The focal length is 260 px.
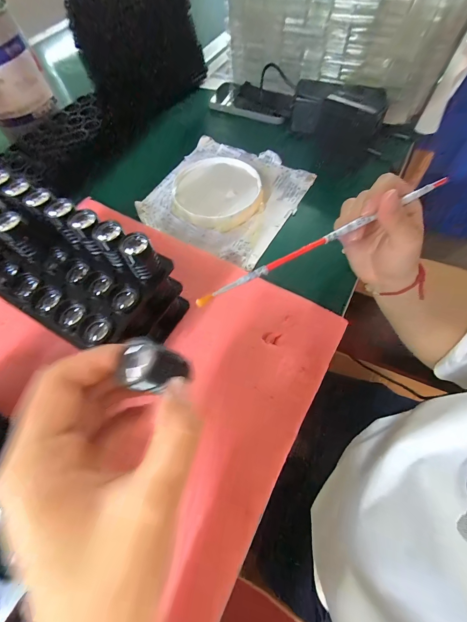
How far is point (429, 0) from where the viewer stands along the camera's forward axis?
34.7 cm

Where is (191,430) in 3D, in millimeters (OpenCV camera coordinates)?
(-17, 50, 107)

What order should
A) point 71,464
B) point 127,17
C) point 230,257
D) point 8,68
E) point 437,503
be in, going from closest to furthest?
point 71,464 < point 437,503 < point 230,257 < point 8,68 < point 127,17

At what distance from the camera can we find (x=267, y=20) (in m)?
0.423

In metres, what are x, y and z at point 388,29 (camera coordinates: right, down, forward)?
(0.215, -0.389, 0.381)

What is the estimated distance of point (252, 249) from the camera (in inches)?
13.15

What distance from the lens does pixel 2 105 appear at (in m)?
0.386

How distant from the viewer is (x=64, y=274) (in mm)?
229

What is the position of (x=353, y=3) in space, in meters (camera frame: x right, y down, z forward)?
(0.161, -0.411, 0.370)

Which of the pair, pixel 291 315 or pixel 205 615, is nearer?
pixel 205 615

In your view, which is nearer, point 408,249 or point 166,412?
point 166,412

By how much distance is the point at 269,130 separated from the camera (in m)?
0.483

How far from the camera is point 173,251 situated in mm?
338

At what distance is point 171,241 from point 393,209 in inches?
9.45

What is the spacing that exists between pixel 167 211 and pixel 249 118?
255mm

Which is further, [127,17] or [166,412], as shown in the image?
[127,17]

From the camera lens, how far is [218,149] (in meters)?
0.432

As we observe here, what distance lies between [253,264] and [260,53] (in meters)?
0.387

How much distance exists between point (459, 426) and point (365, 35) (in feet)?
1.718

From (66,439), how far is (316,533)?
0.350 m

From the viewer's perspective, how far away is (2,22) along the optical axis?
14.67 inches

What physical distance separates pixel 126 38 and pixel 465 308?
1.151 metres

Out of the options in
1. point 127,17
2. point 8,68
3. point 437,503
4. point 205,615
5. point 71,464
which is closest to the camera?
point 71,464
